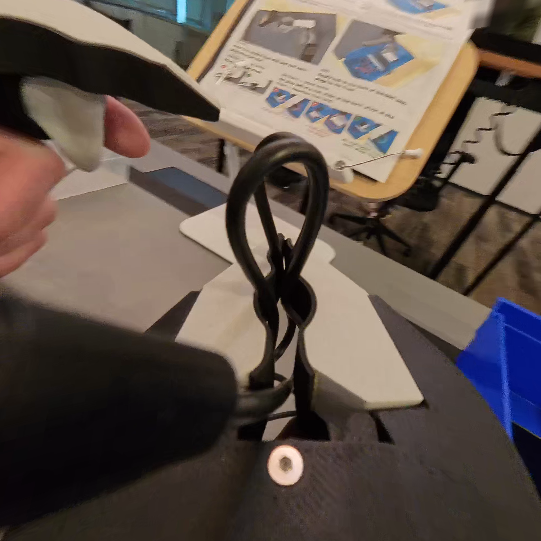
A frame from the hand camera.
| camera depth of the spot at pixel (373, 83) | 13 in |
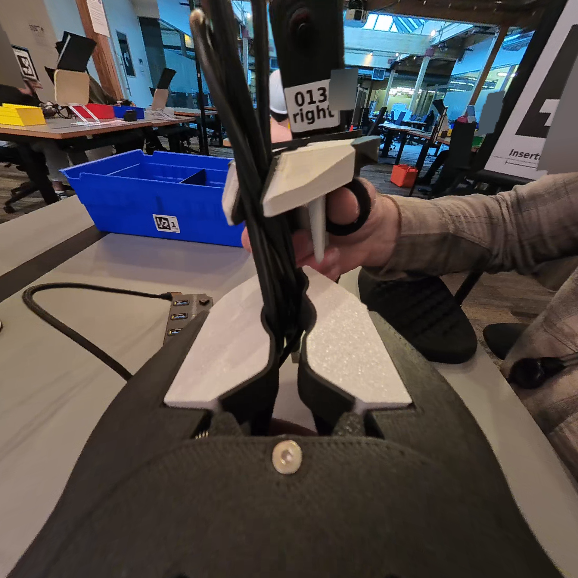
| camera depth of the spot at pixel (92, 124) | 78 in |
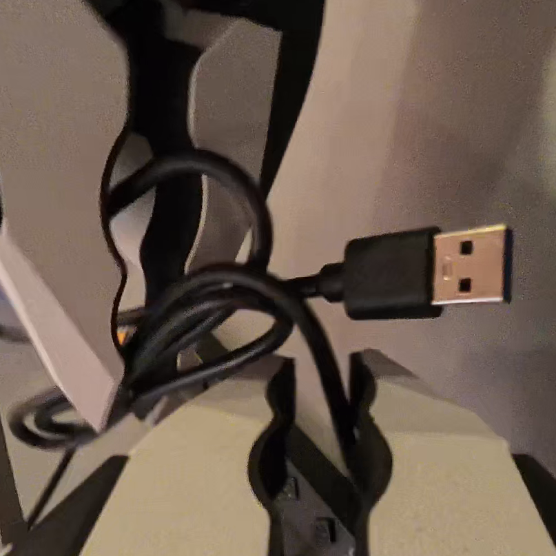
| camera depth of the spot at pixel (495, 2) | 8 in |
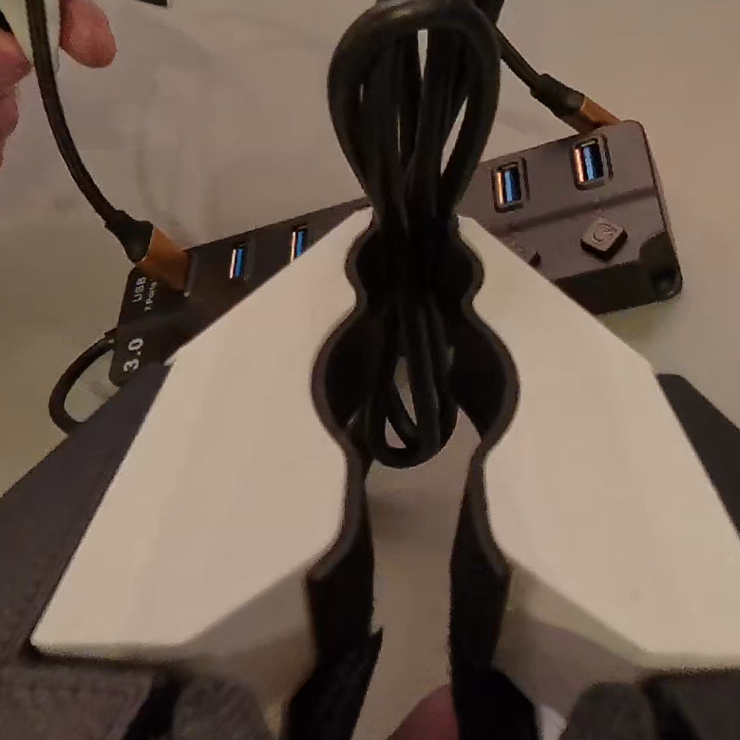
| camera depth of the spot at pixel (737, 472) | 3 in |
